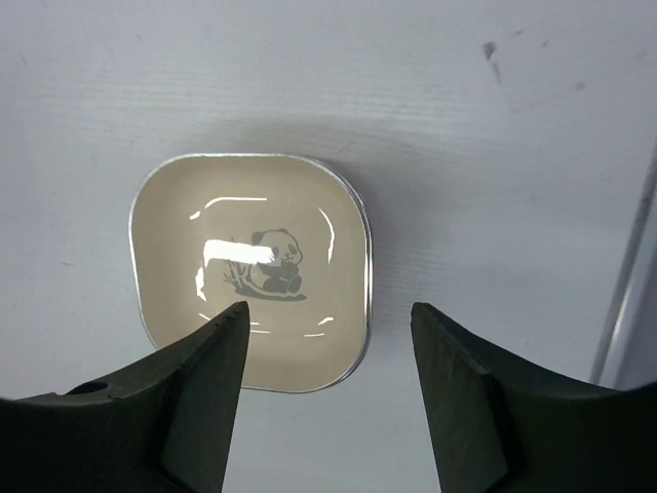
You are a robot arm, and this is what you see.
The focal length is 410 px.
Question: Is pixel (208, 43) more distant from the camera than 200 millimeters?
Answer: Yes.

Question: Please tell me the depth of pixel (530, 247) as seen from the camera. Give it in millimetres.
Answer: 264 millimeters.

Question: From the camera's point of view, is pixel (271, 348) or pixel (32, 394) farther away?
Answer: Pixel (32, 394).

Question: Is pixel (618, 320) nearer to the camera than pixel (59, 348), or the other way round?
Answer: Pixel (618, 320).

